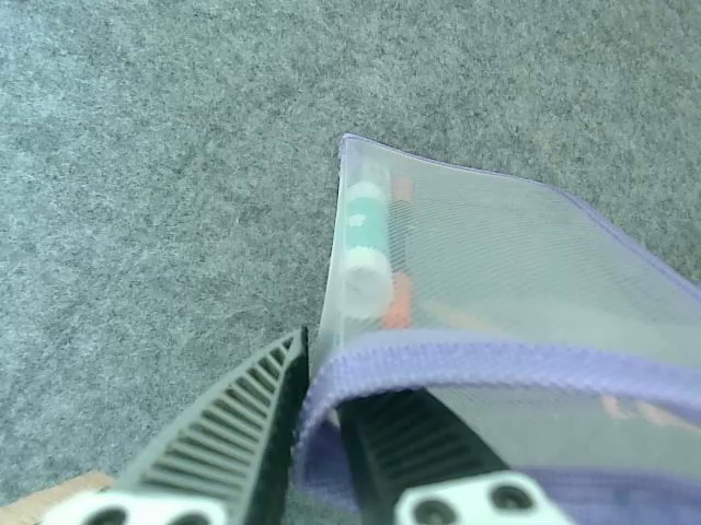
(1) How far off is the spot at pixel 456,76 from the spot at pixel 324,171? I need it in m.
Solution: 0.104 m
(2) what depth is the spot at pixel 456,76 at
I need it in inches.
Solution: 11.9 in
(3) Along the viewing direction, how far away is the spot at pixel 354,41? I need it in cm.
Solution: 28.4 cm
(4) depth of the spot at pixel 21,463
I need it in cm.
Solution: 22.8 cm
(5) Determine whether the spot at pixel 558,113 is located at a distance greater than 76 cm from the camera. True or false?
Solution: false
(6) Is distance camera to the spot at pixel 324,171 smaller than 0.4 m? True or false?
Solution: true
